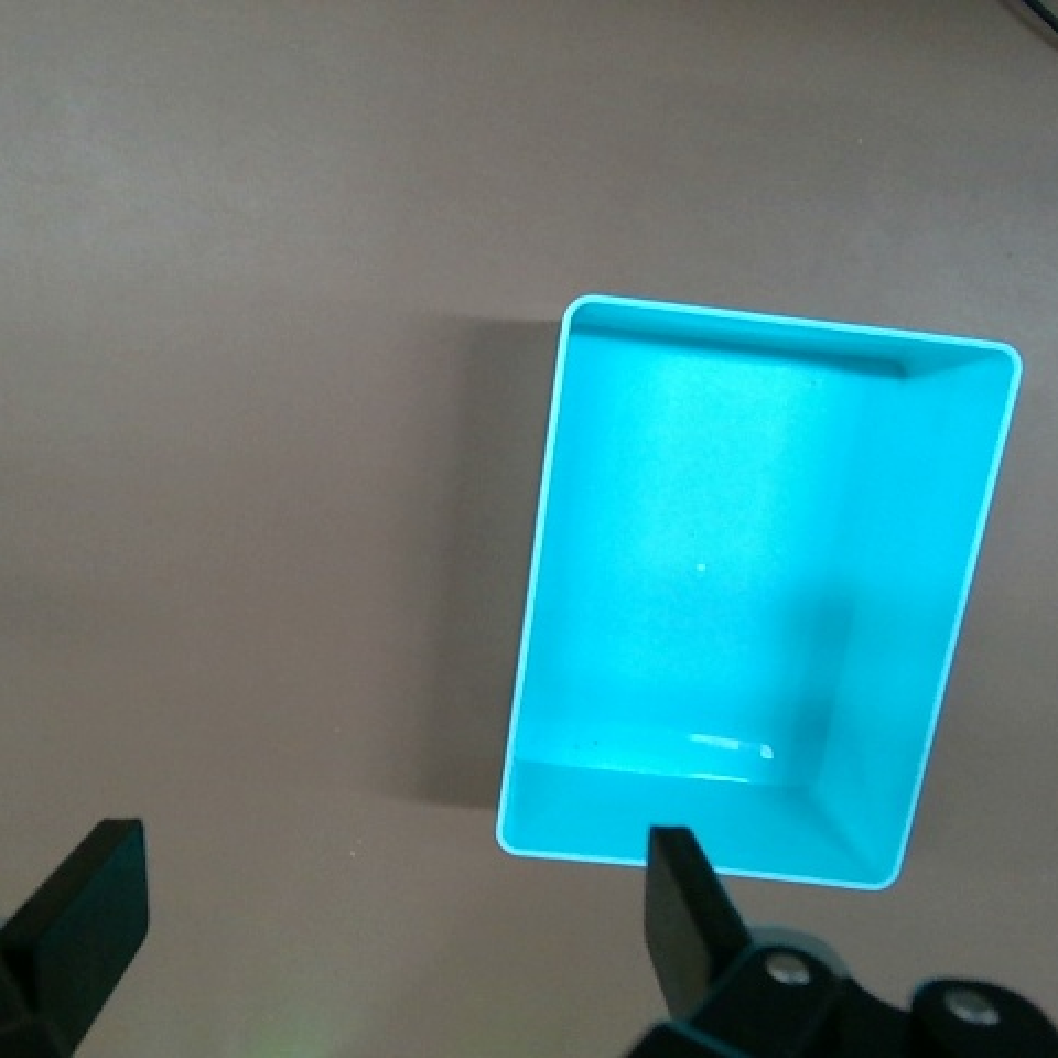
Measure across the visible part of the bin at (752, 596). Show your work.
True size ≈ 25.0 cm
Edge pixels: (531, 569), (959, 625)
Size in pixels = √((959 − 531)² + (625 − 569)²) = 432 px
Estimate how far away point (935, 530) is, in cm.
47.5
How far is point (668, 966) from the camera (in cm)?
13.3
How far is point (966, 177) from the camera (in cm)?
51.6
